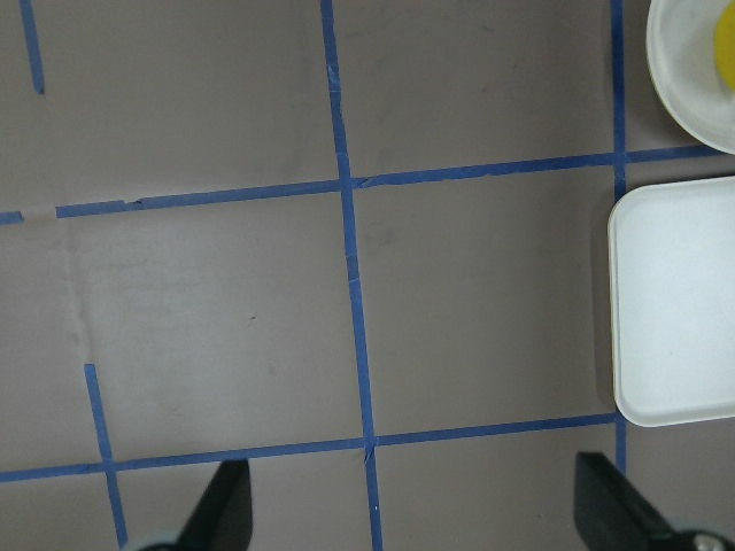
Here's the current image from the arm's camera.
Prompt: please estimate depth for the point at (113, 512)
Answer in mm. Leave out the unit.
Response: 510

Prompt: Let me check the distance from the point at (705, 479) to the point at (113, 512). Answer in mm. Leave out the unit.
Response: 579

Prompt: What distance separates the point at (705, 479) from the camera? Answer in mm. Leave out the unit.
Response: 518

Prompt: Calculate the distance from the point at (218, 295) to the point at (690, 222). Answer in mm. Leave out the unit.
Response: 426

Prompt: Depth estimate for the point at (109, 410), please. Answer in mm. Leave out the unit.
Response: 492

